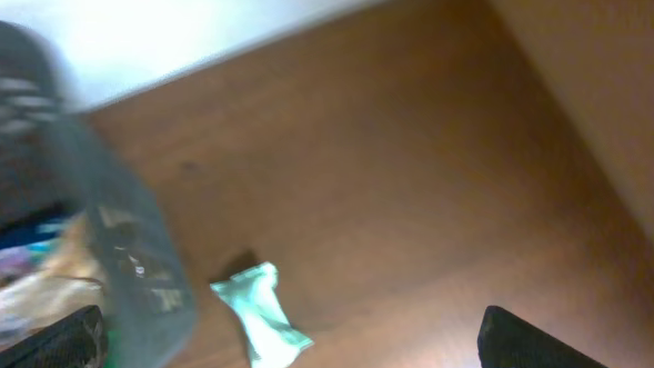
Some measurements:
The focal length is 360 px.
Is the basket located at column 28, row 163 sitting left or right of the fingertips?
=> left
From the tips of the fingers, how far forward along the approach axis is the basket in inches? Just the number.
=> 11.0
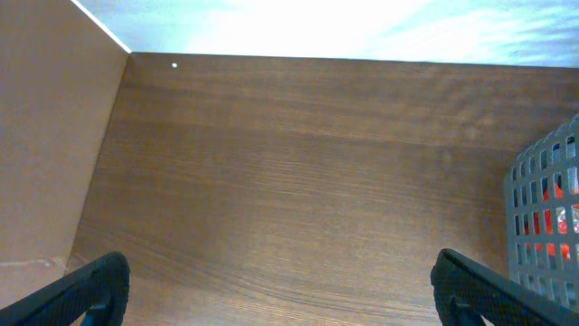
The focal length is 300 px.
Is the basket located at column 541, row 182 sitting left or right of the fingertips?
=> right
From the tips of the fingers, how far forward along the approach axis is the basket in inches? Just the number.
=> 9.2
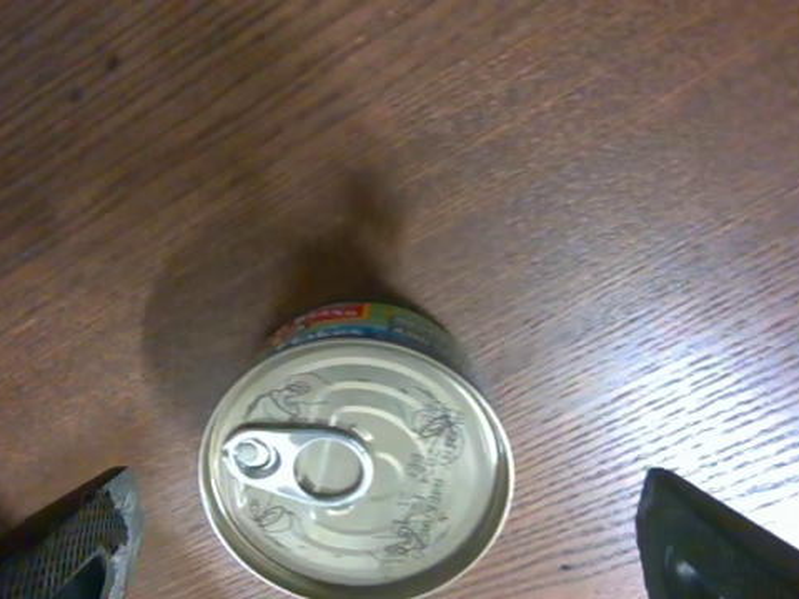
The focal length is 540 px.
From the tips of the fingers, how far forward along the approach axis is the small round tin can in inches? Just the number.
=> 1.3
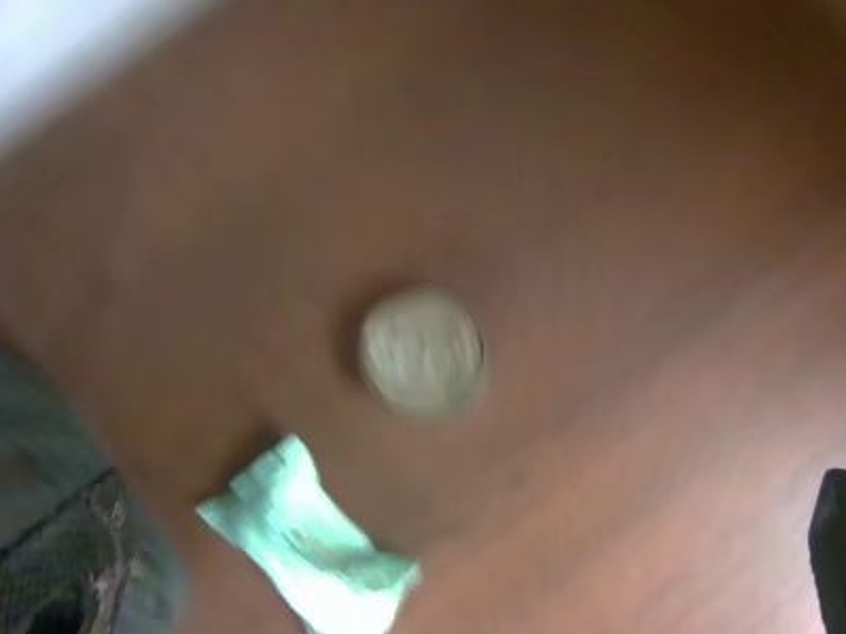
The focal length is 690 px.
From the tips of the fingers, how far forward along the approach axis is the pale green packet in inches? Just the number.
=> 7.7
